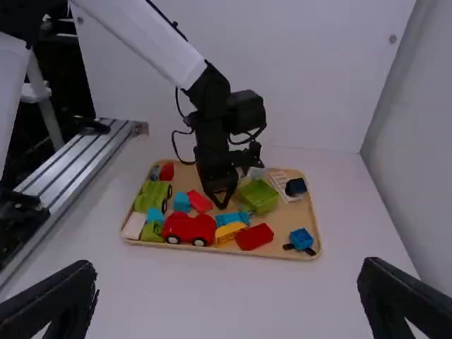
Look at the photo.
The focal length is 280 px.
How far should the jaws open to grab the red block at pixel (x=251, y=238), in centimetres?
~3.5 cm.
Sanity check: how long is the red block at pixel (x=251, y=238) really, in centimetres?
~6.7 cm.
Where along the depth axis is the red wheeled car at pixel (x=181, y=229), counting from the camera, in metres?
~0.502 m.
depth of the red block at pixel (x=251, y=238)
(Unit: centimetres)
~50.6 cm.
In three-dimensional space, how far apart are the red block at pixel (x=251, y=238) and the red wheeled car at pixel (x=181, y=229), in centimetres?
~12.9 cm.
